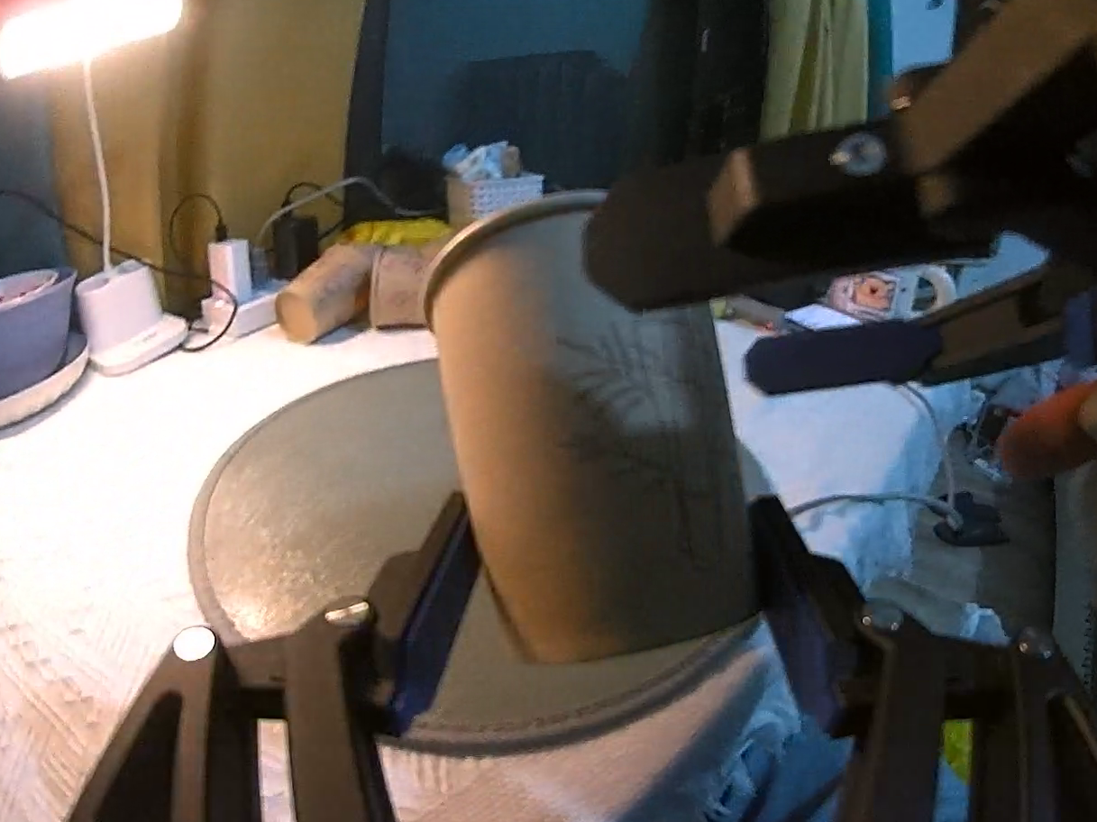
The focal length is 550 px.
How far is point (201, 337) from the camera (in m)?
0.419
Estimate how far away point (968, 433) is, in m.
1.787
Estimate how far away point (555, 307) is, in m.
0.096
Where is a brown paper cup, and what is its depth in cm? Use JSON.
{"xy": [591, 426], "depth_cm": 9.0}
